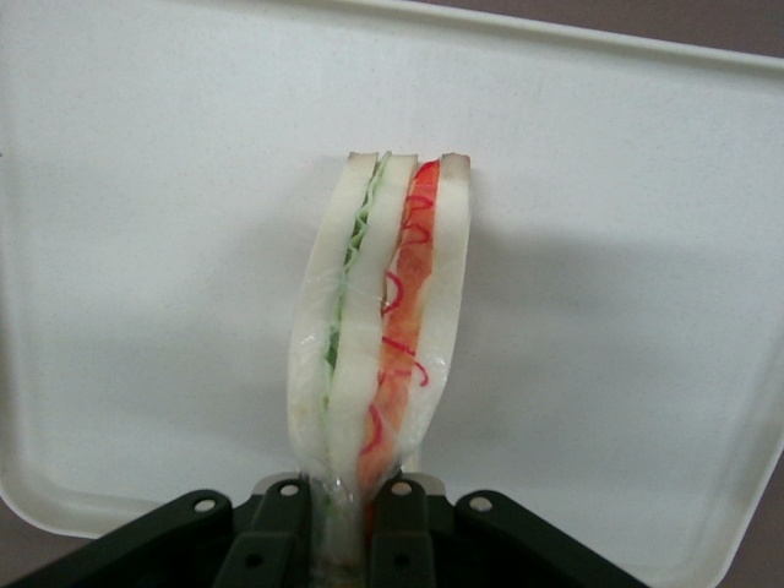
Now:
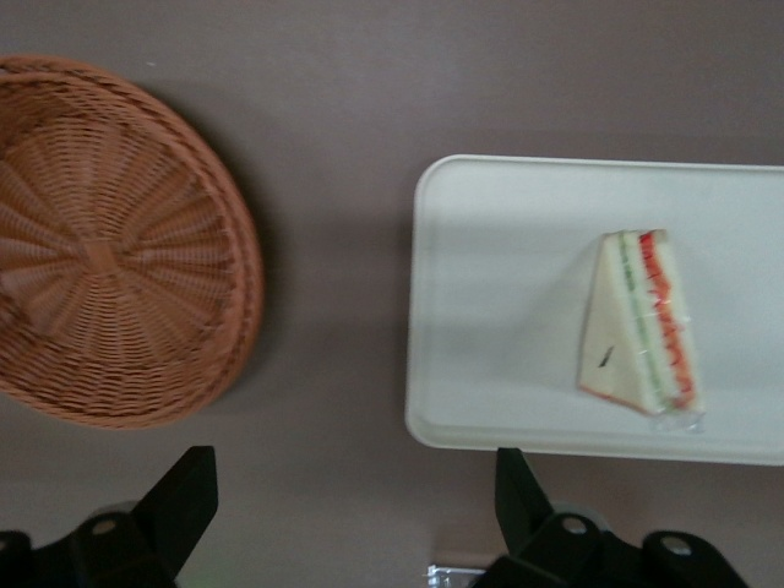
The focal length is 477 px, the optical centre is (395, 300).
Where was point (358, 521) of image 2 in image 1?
out of view
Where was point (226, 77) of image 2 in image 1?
out of view
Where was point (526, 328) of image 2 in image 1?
[206, 336]
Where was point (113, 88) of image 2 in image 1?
out of view
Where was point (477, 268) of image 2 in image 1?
[102, 211]
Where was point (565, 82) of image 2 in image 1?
out of view
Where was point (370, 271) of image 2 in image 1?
out of view
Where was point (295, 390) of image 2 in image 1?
out of view
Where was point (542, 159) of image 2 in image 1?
out of view
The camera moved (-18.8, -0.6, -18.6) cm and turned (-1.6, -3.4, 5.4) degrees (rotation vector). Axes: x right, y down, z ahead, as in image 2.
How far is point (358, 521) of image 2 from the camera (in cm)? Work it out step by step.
Same point in image 1: out of view, so can't triangulate
Depth ≈ 49.5 cm
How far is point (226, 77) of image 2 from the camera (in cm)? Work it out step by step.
Same point in image 1: out of view, so can't triangulate
Depth ≈ 36.2 cm
